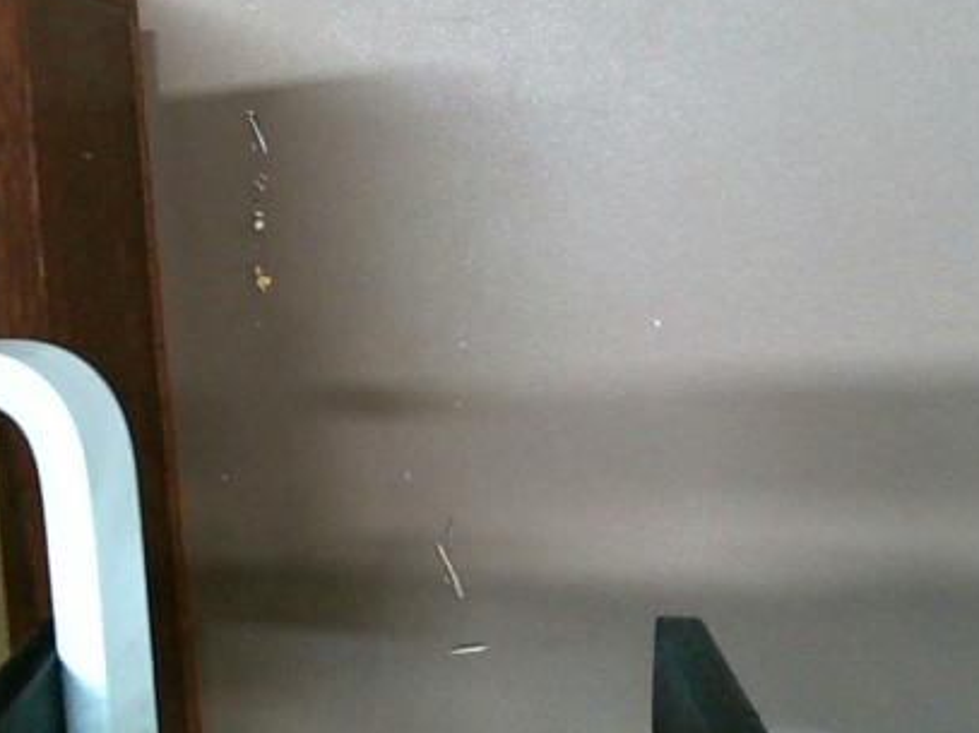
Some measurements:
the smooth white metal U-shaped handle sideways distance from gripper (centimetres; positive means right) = -4
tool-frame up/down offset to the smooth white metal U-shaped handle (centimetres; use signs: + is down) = -5
